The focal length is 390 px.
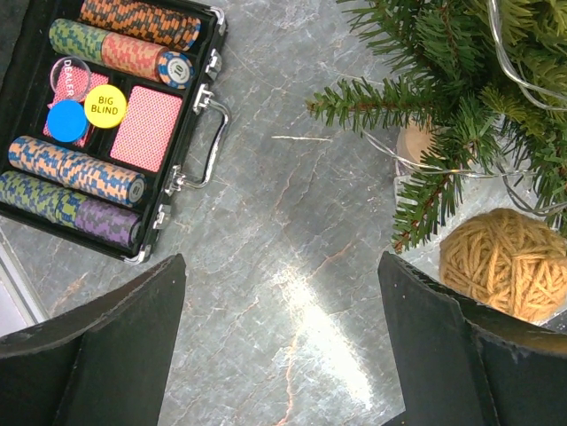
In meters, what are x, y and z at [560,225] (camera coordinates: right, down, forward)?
(0.113, 0.005, 0.154)

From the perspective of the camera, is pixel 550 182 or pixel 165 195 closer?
pixel 550 182

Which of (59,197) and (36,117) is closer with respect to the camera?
(59,197)

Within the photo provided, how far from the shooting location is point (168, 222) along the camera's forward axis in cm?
45.5

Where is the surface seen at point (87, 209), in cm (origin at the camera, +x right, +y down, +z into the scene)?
(-21.4, -0.4, 42.0)

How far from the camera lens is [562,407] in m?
0.053

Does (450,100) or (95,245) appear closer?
(450,100)

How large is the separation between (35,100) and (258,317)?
14.39 inches

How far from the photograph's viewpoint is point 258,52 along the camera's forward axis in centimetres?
45.4

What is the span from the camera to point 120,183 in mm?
415

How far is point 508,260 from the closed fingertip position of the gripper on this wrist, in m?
0.094

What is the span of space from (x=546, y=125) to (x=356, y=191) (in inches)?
10.47

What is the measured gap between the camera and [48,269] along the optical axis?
0.471 m

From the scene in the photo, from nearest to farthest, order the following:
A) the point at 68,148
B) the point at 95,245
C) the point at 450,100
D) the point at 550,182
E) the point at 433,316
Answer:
the point at 433,316, the point at 550,182, the point at 450,100, the point at 95,245, the point at 68,148

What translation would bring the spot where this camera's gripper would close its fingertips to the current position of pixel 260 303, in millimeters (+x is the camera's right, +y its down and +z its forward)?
(-25, 84, 287)

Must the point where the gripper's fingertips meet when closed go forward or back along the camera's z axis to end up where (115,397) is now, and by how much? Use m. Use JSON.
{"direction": "back", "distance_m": 0.062}

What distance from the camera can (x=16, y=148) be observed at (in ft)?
1.422

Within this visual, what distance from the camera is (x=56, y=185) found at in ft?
1.446

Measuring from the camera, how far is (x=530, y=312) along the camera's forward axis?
15.8cm

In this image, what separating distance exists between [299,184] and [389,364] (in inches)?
8.70

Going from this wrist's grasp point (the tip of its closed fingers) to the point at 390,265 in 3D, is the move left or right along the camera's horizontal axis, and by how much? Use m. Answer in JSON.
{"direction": "right", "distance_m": 0.038}

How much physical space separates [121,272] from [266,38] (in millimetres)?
326

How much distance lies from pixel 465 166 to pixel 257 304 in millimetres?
290

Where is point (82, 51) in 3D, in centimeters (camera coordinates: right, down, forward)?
(-22.8, -18.4, 43.6)

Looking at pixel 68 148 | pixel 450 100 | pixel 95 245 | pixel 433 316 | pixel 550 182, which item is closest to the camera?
pixel 433 316

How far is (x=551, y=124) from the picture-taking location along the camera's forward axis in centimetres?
16.5

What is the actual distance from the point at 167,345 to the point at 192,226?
334 millimetres
